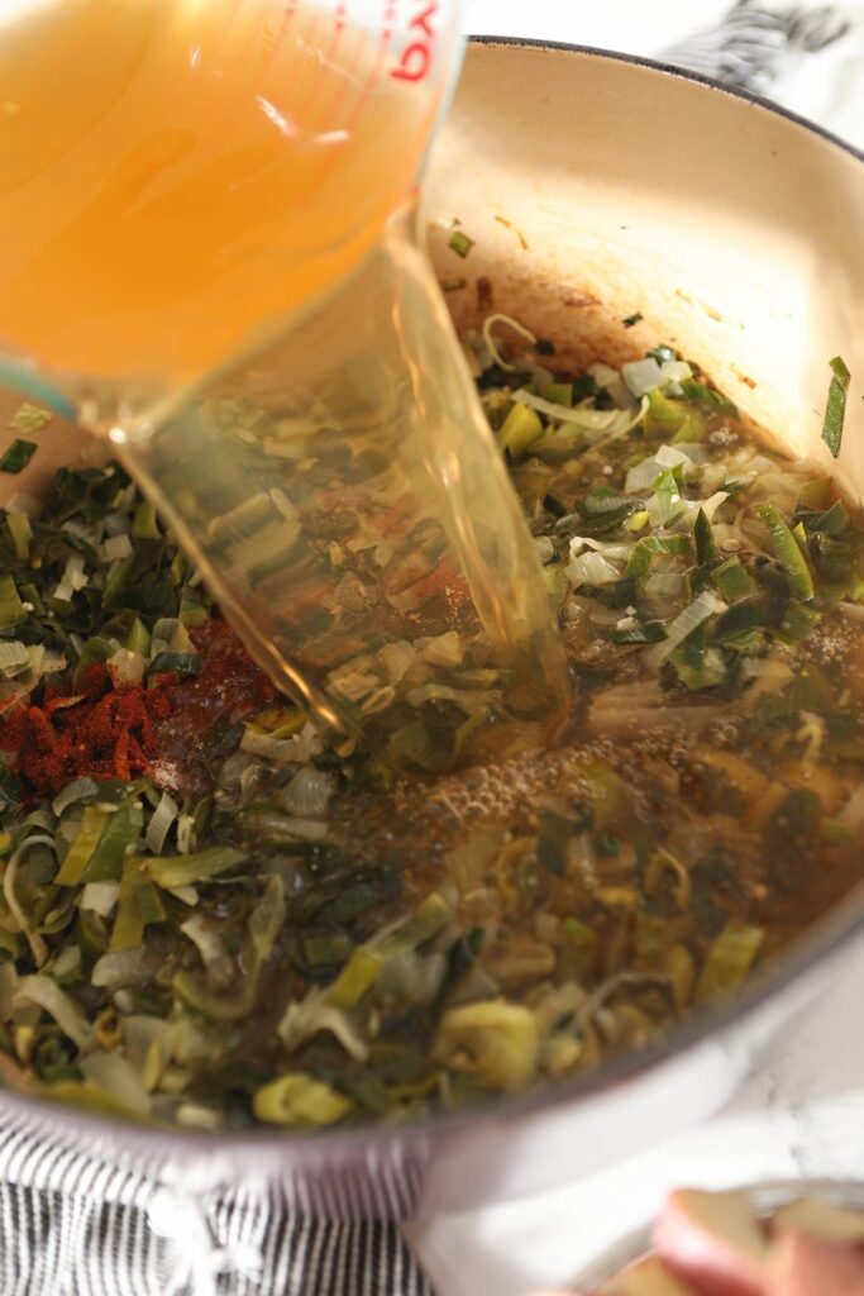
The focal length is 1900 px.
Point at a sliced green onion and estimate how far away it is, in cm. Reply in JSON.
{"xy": [835, 406], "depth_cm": 52.6}
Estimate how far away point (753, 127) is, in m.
0.516
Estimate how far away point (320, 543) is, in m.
0.528
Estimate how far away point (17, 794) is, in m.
0.525
